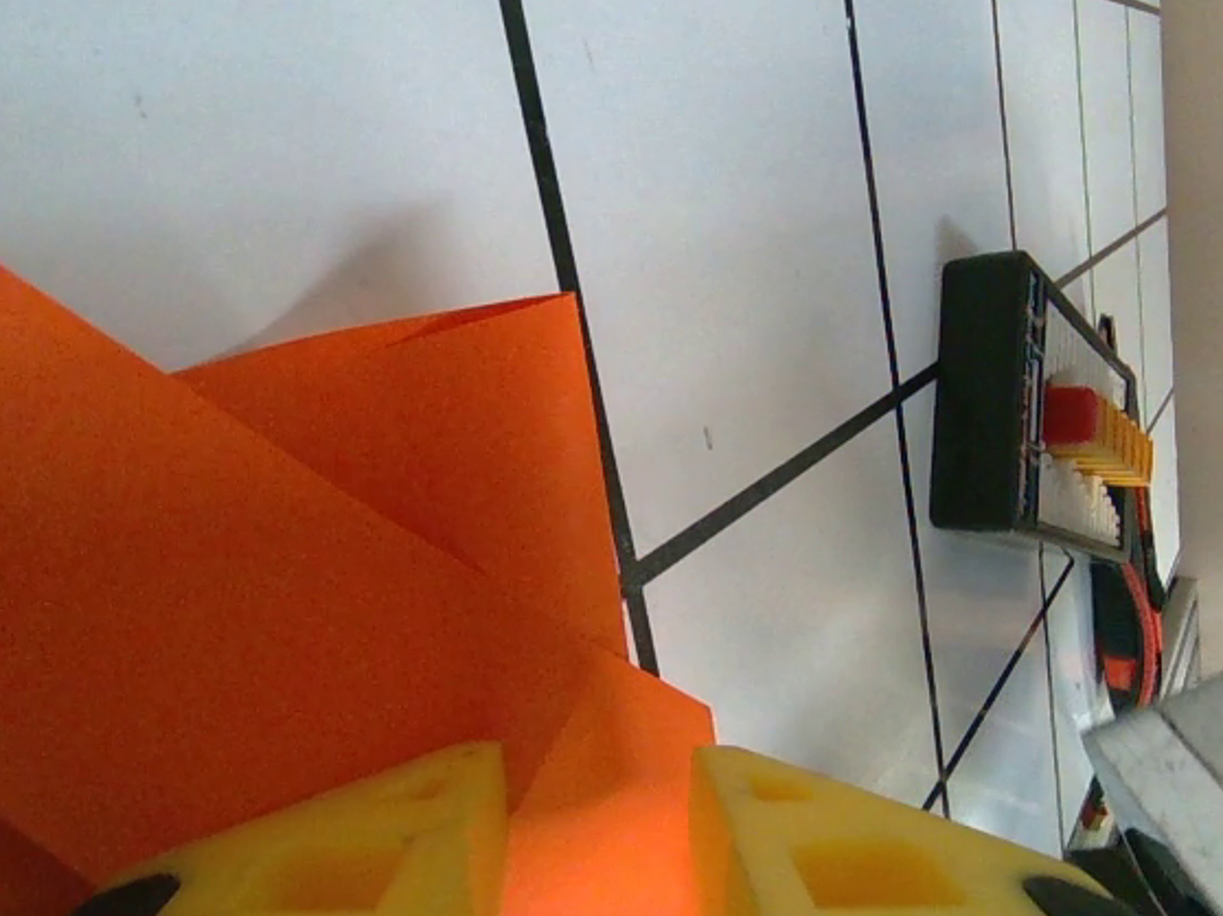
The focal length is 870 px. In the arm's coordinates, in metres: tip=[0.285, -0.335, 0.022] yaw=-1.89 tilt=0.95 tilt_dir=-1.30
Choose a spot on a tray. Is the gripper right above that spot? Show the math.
Tray: pixel (1033, 410)
Where the gripper would land: (560, 778)
Gap right in the image ≈ 0.159 m
Gap up in the image ≈ 0.051 m
Image right, in the arm's axes = (cos(yaw), sin(yaw)) = (cos(-1.89), sin(-1.89)) = (-0.314, -0.949)
Image up, in the arm's axes = (-sin(yaw), cos(yaw)) = (0.949, -0.314)
Move = gap right × image right + gap up × image up = 0.159 × (-0.314, -0.949) + 0.051 × (0.949, -0.314) = (-0.002, -0.167) m
Goal = tip + move = (0.285, -0.335) + (-0.002, -0.167) = (0.283, -0.502) m
Distance to move = √((-0.002)² + (-0.167)²) = 0.167 m
Lined up (within 0.02 m)? 0.167 ≥ 0.02, so no
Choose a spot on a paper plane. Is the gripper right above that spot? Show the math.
Paper plane: pixel (211, 577)
Where the gripper would land: (560, 778)
Gap right in the image ≈ -0.037 m
Gap up in the image ≈ 0.025 m
Image right, in the arm's axes = (cos(yaw), sin(yaw)) = (cos(-1.89), sin(-1.89)) = (-0.314, -0.949)
Image up, in the arm's axes = (-sin(yaw), cos(yaw)) = (0.949, -0.314)
Move = gap right × image right + gap up × image up = -0.037 × (-0.314, -0.949) + 0.025 × (0.949, -0.314) = (0.035, 0.027) m
Goal = tip + move = (0.285, -0.335) + (0.035, 0.027) = (0.320, -0.308) m
Distance to move = √(0.035² + 0.027²) = 0.044 m
Lined up (within 0.02 m)? 0.044 ≥ 0.02, so no
